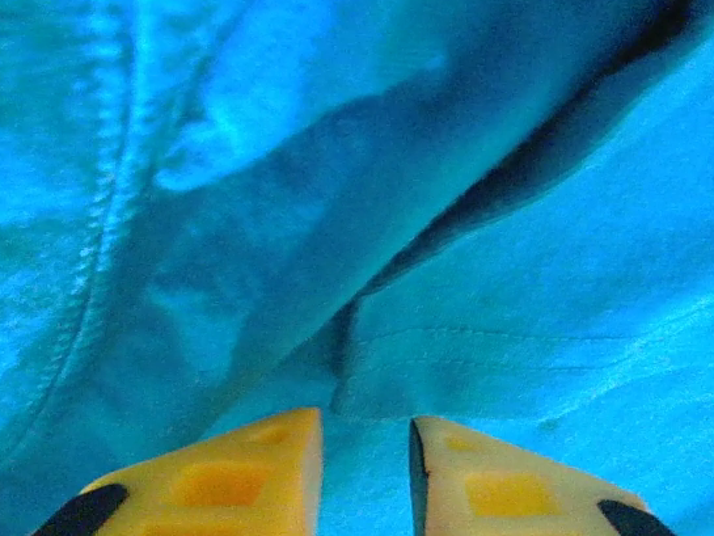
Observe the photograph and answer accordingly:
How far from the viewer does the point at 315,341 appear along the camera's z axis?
94 millimetres

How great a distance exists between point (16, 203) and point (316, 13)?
0.05 metres

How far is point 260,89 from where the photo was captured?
6.9cm

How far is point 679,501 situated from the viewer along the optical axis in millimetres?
164

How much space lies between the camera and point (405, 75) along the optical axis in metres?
0.07

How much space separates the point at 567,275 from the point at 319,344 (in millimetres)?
49

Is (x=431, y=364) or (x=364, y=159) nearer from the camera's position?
(x=364, y=159)

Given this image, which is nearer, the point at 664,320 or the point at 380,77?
the point at 380,77

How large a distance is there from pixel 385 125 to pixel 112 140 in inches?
1.49

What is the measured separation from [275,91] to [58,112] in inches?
1.08

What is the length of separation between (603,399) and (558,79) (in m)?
0.09

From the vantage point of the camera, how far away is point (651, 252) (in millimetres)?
98

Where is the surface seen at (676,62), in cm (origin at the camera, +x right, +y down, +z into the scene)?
(4.7, -3.0, 7.5)

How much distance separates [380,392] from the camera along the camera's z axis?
0.10 m

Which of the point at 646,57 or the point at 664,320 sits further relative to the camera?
the point at 664,320

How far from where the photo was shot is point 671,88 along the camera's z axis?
78mm

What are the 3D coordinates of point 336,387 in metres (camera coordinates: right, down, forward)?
(-0.004, 0.023, 0.101)

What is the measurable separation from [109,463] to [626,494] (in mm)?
87

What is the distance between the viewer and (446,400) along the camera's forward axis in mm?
105

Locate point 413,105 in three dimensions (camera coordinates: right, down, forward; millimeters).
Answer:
(8, -24, 75)

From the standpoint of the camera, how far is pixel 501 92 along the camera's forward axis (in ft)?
0.24
